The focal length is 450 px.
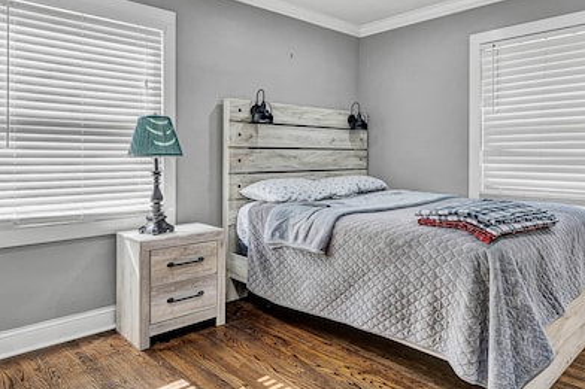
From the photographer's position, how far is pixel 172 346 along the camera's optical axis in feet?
9.11

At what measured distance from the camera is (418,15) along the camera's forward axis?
3.86 meters

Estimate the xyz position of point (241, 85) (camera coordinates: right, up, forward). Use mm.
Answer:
(-404, 874, 3562)

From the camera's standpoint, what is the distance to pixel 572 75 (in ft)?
9.82

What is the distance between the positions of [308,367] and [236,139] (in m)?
1.71

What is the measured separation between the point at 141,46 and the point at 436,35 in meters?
2.44

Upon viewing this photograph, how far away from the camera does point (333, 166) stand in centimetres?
415

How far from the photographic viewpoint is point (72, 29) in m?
2.73

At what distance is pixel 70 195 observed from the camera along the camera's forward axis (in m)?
2.81

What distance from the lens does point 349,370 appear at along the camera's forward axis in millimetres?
2440

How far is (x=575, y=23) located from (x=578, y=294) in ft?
6.18

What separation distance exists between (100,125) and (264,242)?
4.17 feet

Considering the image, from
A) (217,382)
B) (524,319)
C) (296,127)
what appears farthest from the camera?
(296,127)

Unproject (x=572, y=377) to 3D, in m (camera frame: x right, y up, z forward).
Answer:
(1.40, -0.91, 2.28)

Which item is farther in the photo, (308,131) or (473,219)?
(308,131)

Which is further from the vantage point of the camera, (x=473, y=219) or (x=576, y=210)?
(x=576, y=210)

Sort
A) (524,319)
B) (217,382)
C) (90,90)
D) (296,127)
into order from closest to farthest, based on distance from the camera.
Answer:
(524,319)
(217,382)
(90,90)
(296,127)

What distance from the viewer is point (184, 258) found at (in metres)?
2.85

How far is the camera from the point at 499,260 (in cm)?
184

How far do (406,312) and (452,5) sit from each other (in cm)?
268

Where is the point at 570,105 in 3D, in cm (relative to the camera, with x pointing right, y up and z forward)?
(196, 63, 302)

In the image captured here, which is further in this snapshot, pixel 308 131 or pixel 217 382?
pixel 308 131

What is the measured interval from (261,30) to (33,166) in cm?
197
